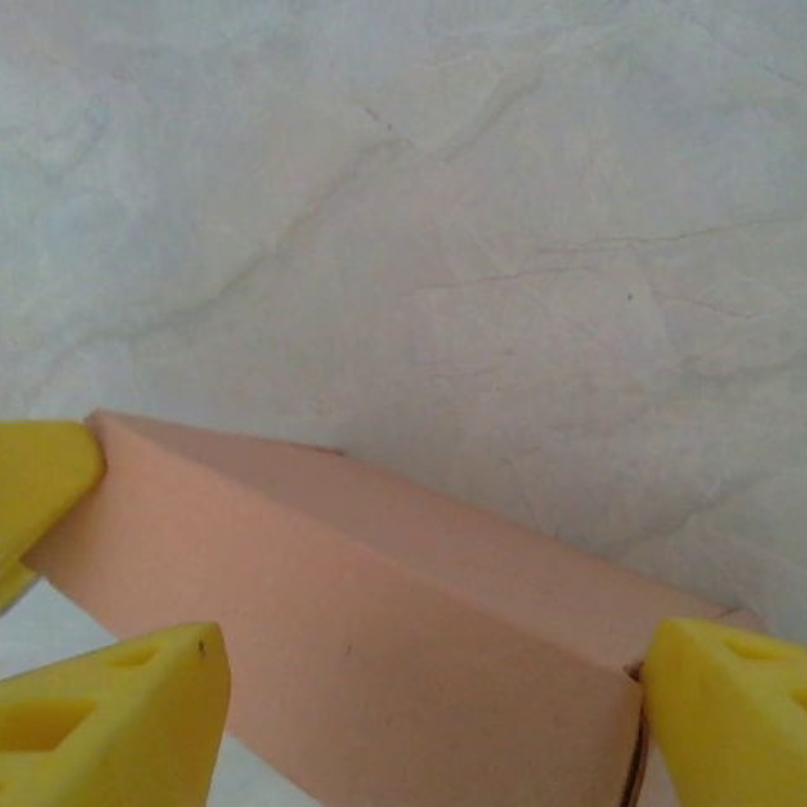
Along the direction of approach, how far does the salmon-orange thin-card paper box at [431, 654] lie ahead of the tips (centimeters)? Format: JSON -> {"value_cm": 1.0}
